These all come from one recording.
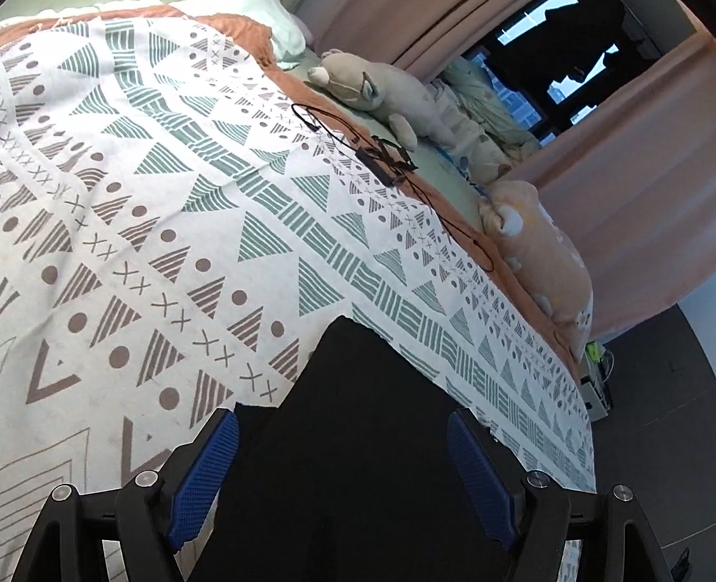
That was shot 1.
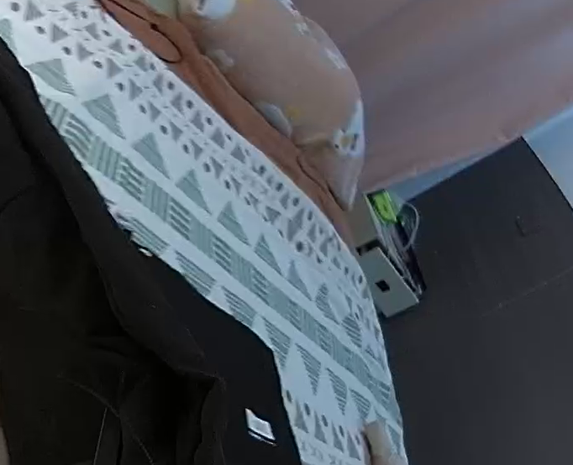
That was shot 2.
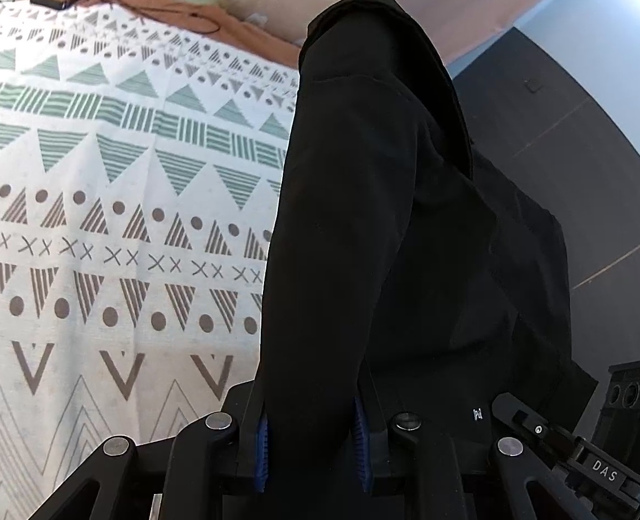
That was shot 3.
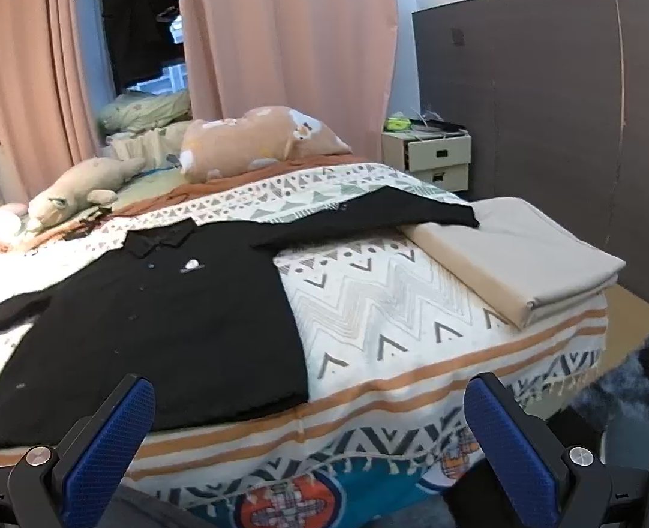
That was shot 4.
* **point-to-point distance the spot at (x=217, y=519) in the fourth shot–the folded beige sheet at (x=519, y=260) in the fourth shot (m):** 0.594
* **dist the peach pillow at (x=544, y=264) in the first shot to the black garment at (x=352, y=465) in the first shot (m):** 0.940
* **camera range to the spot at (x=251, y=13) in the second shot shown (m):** 1.038
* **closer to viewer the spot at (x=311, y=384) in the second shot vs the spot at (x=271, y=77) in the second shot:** spot at (x=311, y=384) in the second shot
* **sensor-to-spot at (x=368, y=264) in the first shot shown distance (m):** 0.446
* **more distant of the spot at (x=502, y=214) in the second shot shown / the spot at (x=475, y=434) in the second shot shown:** spot at (x=502, y=214) in the second shot shown
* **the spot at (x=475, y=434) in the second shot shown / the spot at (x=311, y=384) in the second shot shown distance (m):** 1.197
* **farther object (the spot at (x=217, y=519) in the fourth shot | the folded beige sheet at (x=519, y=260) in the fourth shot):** folded beige sheet at (x=519, y=260) in the fourth shot
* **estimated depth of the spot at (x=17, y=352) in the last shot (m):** 0.465
